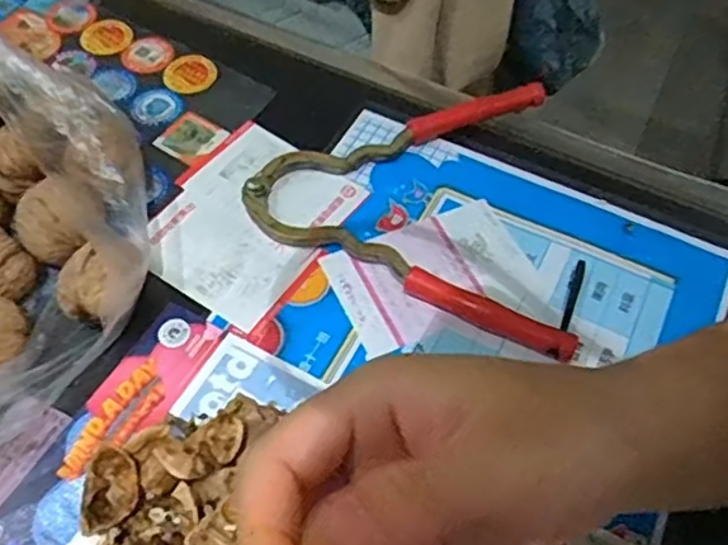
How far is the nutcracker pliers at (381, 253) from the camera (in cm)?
37.6
